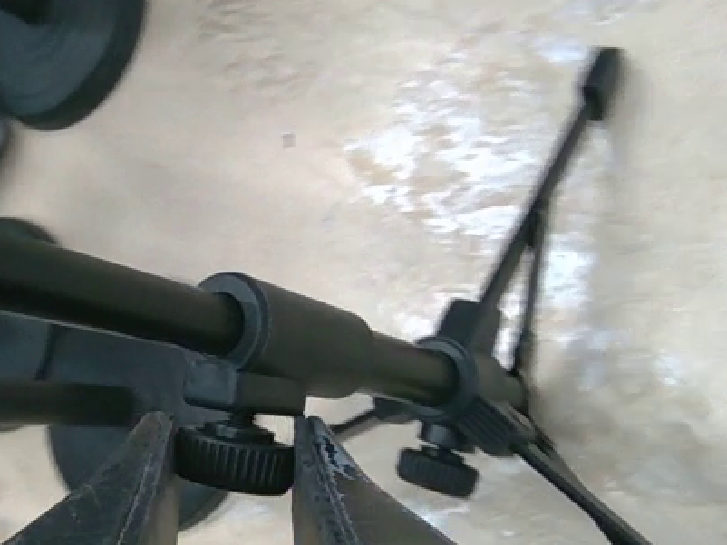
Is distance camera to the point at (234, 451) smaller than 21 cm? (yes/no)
Yes
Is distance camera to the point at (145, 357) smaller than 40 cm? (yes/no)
Yes
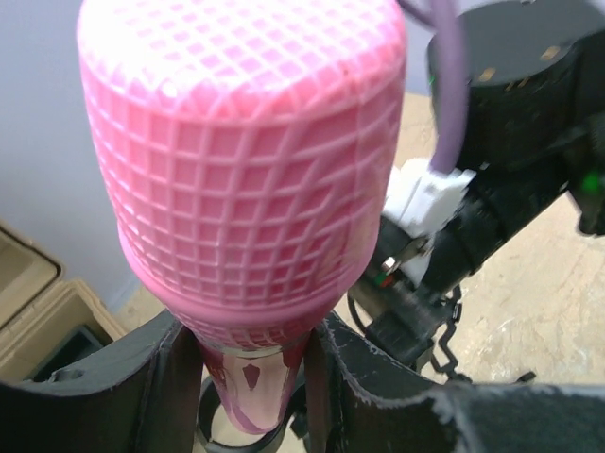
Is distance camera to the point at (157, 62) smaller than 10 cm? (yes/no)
Yes
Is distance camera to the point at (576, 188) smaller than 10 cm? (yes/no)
No
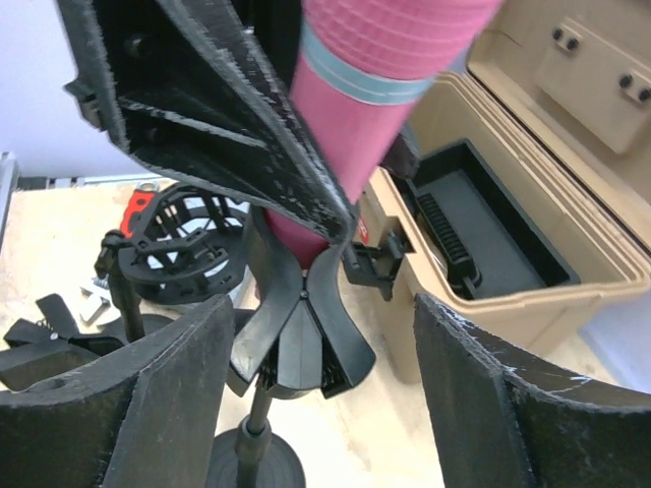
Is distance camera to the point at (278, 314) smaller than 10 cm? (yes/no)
No
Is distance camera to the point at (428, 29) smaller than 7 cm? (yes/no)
No
